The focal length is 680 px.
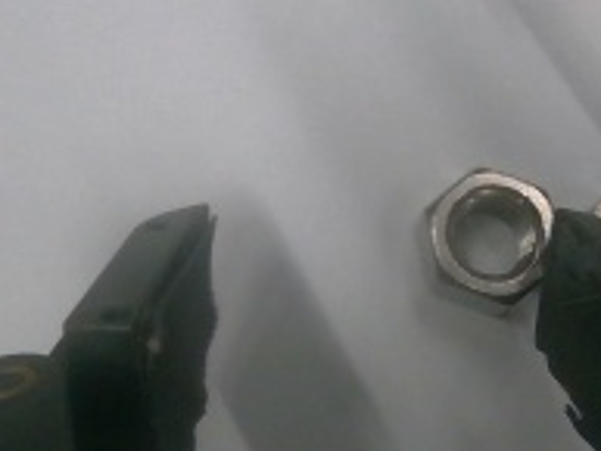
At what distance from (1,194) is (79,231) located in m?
0.017

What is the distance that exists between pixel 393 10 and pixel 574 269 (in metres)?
0.065

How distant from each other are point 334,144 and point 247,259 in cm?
2.6

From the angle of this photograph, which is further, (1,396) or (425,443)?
(425,443)

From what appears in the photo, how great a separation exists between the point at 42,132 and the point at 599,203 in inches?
3.90

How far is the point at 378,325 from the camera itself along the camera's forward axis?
0.376 ft

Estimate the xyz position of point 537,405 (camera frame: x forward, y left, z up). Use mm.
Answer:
(110, -39, -30)

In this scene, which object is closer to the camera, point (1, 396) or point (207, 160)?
point (1, 396)

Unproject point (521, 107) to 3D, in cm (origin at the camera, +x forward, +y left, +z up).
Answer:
(12.2, -4.0, 2.2)

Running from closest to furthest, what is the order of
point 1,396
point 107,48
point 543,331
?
point 1,396
point 543,331
point 107,48

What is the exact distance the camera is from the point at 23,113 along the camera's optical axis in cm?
12.8

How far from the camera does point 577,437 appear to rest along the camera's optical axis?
0.108m

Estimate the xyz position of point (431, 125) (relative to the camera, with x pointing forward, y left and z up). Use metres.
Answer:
(0.122, -0.024, 0.018)

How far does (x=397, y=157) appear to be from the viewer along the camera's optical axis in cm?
12.1

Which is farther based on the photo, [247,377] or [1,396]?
[247,377]

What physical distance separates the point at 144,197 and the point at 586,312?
0.077 m

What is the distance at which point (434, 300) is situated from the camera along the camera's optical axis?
0.115m

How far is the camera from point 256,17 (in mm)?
130

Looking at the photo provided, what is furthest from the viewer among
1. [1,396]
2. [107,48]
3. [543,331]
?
[107,48]

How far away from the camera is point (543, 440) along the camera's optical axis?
109mm

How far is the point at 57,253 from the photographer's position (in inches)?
4.77

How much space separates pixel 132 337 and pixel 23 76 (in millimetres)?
82

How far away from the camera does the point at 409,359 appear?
11.3 cm
